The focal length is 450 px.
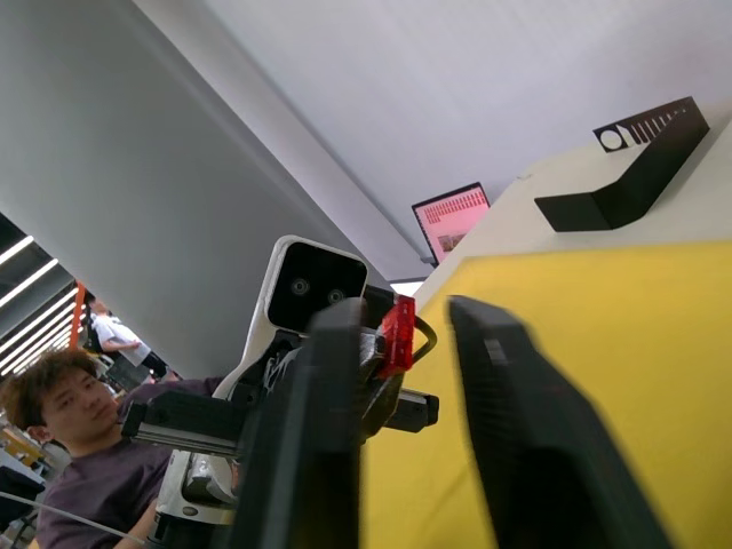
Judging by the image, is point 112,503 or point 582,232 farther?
point 112,503

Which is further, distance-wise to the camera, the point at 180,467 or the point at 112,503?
the point at 112,503

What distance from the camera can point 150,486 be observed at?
35.88 inches

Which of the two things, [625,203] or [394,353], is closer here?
[394,353]

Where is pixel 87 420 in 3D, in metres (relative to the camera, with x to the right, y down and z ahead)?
(-0.584, 0.321, 0.944)

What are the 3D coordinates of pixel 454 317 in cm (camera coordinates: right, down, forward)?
(1.9, 1.0, 9.5)

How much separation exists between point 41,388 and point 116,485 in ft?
0.849

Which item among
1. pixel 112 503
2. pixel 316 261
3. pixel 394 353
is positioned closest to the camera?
pixel 394 353

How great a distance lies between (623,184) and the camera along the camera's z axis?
1.495 ft

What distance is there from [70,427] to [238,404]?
3.231 feet

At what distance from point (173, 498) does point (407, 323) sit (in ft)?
0.788

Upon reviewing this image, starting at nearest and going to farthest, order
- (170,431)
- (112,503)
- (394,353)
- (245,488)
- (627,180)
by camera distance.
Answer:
(245,488), (394,353), (170,431), (627,180), (112,503)

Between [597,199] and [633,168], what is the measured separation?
0.156ft

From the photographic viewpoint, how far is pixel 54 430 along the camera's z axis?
3.081 feet

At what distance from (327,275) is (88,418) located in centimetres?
96.8

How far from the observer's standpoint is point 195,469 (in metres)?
0.269

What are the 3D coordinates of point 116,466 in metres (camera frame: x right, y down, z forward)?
(-0.508, 0.406, 0.916)

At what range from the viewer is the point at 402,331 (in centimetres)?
9.7

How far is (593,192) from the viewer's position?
46.4 cm

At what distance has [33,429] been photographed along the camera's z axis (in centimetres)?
96.3

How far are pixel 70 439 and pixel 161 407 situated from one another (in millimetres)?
1001

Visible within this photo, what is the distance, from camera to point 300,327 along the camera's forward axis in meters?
0.213

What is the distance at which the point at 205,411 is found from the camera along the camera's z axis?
17.4 cm
